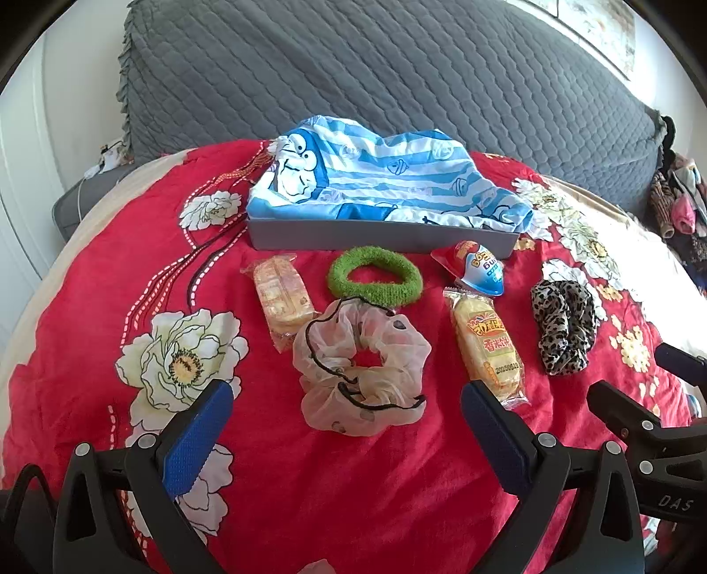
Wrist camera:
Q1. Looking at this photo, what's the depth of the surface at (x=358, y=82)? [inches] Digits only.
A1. 19.7

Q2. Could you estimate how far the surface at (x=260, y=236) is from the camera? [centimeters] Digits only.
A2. 27.4

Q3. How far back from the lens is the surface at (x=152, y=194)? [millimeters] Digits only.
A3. 334

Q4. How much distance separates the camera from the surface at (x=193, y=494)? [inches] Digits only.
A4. 4.9

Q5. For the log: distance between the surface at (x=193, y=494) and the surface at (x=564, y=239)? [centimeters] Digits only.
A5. 51.3

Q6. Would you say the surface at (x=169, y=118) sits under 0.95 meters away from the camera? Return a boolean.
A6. True

